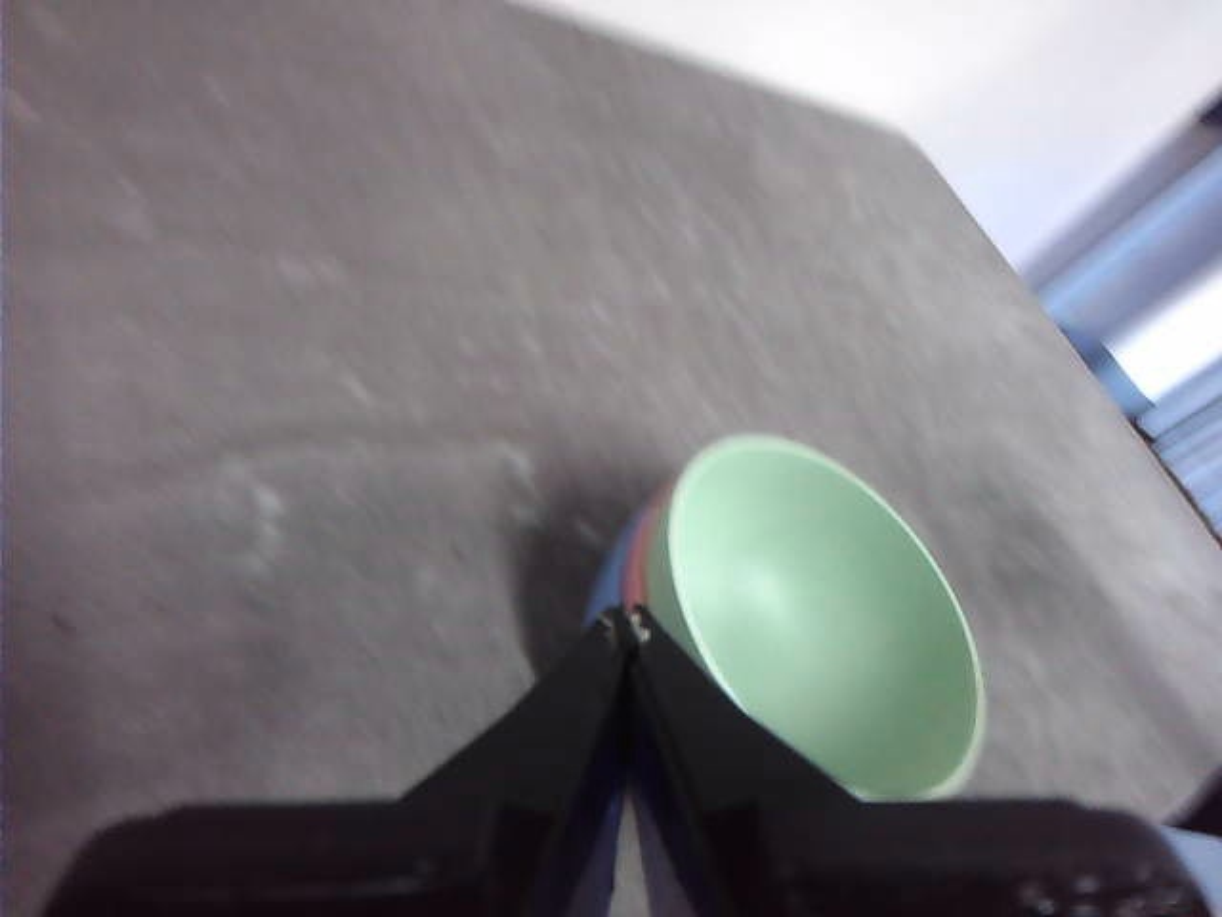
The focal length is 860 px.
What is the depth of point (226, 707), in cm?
29.6
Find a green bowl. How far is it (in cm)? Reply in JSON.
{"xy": [787, 577], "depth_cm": 41.2}
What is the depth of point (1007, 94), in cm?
113.8
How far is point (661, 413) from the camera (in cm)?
52.3
